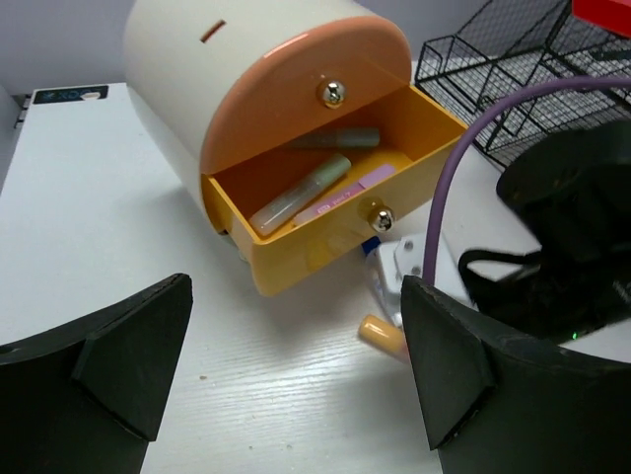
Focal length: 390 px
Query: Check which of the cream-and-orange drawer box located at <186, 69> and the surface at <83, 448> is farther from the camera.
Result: Probably the cream-and-orange drawer box located at <186, 69>.
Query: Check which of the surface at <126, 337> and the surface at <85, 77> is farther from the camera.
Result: Probably the surface at <85, 77>.
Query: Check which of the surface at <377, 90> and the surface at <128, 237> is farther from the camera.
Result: Probably the surface at <128, 237>.
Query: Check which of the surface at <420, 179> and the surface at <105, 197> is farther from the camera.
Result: Probably the surface at <105, 197>.
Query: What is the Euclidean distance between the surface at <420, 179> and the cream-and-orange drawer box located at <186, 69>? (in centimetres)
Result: Around 20.7 cm.
